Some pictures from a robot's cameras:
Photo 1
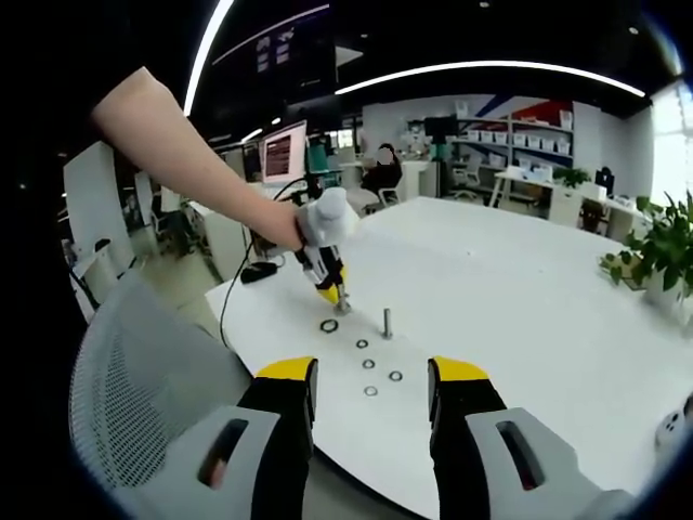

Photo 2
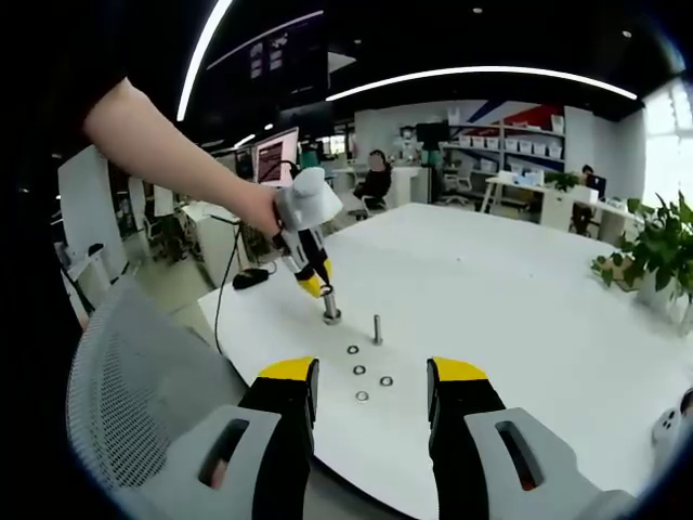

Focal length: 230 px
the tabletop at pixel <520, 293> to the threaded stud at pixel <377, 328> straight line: 35.3 centimetres.
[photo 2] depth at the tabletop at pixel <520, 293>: 43.7 centimetres.
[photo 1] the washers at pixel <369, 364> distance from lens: 31.7 centimetres.
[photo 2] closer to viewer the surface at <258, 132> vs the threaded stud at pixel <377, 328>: The threaded stud at pixel <377, 328>.
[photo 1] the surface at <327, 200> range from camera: 27.9 centimetres.
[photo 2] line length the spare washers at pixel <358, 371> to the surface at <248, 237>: 223.9 centimetres.
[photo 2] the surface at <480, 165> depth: 443.2 centimetres.
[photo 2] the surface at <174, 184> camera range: 20.6 centimetres.
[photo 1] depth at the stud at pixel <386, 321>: 34.8 centimetres.
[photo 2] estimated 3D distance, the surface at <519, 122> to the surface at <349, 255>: 549.6 centimetres.
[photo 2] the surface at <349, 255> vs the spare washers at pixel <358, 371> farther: The surface at <349, 255>.
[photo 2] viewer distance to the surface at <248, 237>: 216.8 centimetres.
